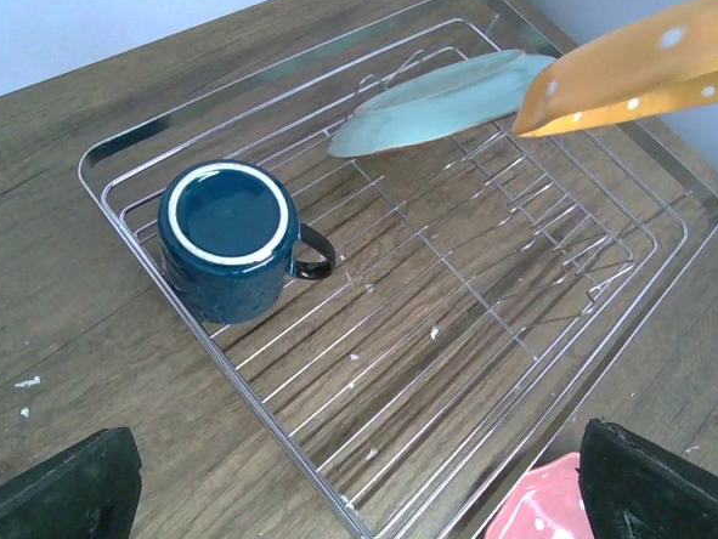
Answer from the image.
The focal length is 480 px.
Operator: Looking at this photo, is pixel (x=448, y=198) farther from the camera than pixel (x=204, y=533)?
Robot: yep
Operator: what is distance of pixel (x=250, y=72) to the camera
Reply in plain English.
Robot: Depth: 48.7 cm.
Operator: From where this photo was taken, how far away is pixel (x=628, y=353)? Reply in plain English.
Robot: 45.0 cm.
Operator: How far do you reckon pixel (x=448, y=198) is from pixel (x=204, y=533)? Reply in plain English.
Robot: They're about 35.5 cm apart.
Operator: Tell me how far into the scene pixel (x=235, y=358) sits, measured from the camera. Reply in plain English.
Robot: I'd estimate 36.0 cm.
